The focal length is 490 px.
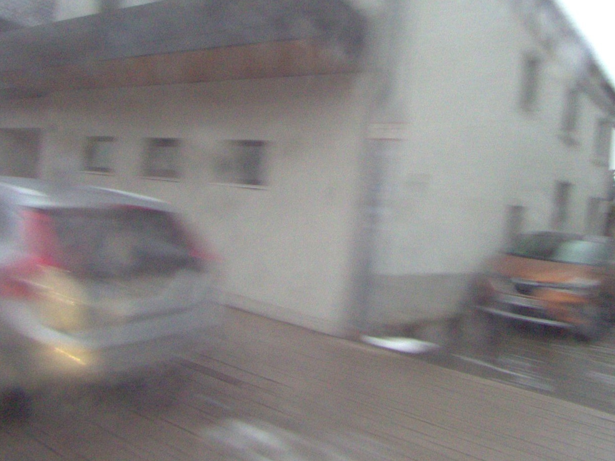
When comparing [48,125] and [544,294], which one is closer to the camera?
[544,294]

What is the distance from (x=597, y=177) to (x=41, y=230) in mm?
15508

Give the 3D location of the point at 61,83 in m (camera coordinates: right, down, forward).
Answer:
(-4.61, -2.67, 9.60)

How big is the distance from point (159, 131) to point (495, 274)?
5.96m

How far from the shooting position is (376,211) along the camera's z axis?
243 inches

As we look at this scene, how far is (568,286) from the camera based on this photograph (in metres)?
6.90

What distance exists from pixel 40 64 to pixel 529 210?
9.52m

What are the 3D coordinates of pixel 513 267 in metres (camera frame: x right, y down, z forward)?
(3.14, 0.54, 7.29)

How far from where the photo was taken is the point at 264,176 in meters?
6.69

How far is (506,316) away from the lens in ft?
23.8

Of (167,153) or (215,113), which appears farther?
(167,153)

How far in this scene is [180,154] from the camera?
763 cm

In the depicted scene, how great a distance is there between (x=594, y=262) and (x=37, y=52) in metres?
9.15

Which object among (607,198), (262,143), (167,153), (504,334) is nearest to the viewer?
(262,143)

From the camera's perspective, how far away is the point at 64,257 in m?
2.98

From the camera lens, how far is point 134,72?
7.81m

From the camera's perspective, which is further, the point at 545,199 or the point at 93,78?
the point at 545,199

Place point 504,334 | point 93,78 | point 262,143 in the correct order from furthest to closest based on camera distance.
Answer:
point 93,78
point 504,334
point 262,143

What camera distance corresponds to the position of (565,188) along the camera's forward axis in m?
12.5

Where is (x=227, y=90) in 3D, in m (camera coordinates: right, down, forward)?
(-1.14, -1.95, 7.20)

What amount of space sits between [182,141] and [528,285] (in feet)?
18.3

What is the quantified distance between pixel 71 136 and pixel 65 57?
237cm

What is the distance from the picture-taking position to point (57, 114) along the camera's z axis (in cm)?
981
